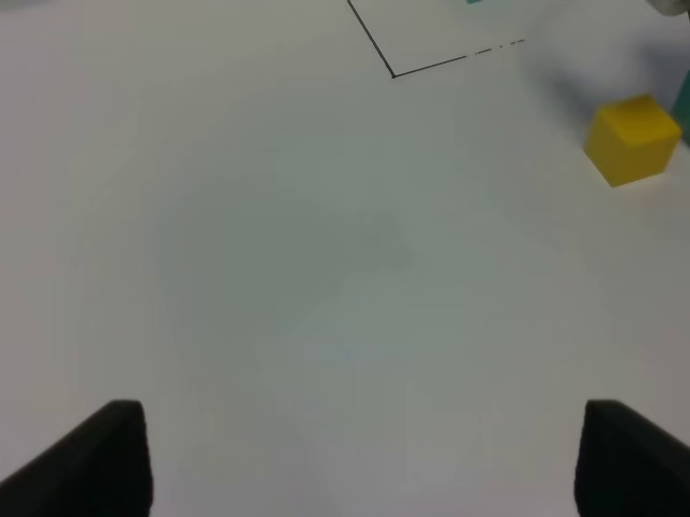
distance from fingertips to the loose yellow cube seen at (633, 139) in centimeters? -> 35.5
